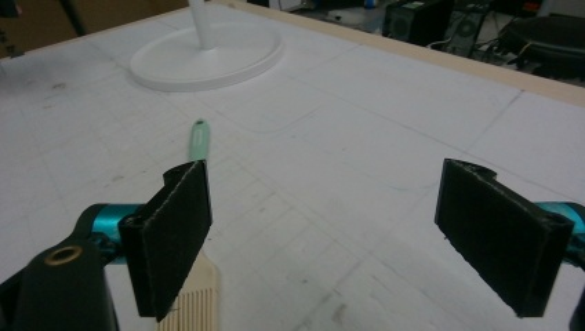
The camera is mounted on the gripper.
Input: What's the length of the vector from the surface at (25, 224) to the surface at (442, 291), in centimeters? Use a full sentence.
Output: The 3D distance between the surface at (25, 224) and the surface at (442, 291) comes to 27.6 centimeters.
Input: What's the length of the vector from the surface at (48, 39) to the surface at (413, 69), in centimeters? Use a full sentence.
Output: The 3D distance between the surface at (48, 39) and the surface at (413, 69) comes to 197.9 centimeters.
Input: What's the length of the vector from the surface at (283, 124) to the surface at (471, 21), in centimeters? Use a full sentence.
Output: The 3D distance between the surface at (283, 124) and the surface at (471, 21) comes to 156.2 centimeters.
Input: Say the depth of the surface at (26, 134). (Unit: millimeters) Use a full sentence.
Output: The z-distance from the camera to the surface at (26, 134) is 301 millimeters.
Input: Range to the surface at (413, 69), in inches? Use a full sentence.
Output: The range from the camera to the surface at (413, 69) is 13.6 inches.
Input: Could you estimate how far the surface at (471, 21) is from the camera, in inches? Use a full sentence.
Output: From the lens, the surface at (471, 21) is about 55.7 inches away.
